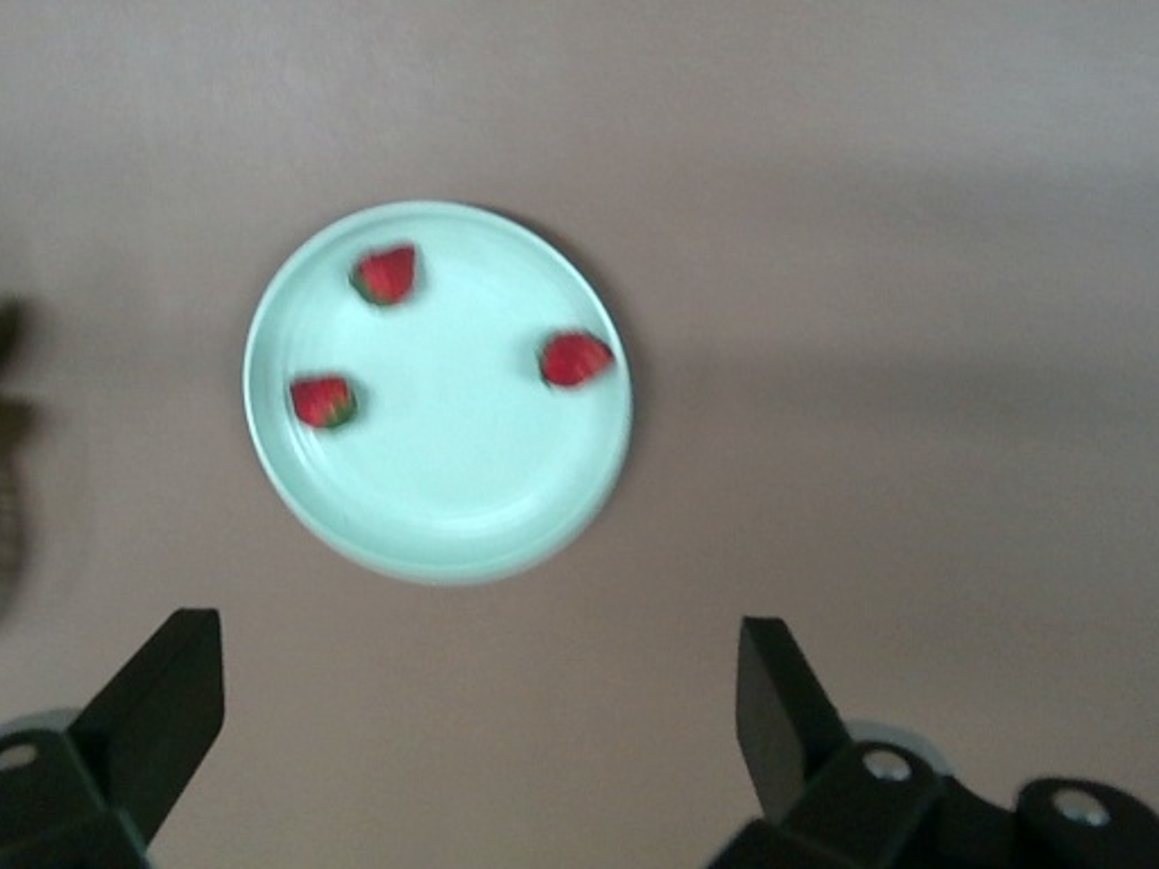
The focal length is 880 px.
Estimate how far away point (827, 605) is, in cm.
48.6
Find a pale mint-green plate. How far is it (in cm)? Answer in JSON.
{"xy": [467, 471], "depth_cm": 47.7}
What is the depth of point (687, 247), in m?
0.45
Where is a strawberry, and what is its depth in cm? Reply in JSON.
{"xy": [571, 358], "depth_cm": 43.5}
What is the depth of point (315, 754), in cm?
53.4
